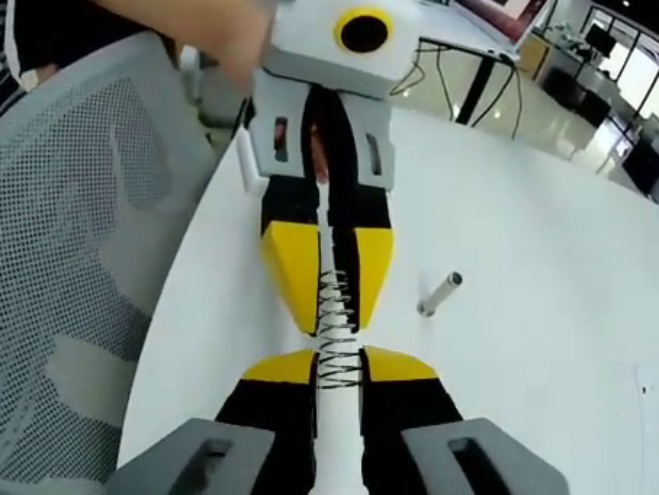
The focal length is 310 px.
### From where this photo was taken, how far away is the point at (502, 315) (cm)? Round it. Answer in JSON.
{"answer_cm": 27}

### From where this photo was taken, how far away is the point at (571, 77) (cm)? Round it. Answer in JSON.
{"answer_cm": 290}

### From where this photo was taken, how far away is the point at (190, 232) (cm)? Round it. Answer in JSON.
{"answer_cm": 27}

### From where this photo was taken, how far away is the point at (356, 47) (cm)? Round it. Answer in JSON.
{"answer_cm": 12}

### From where this photo was taken, how far away is the point at (391, 2) (cm)? Round it. Answer in JSON.
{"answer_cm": 10}

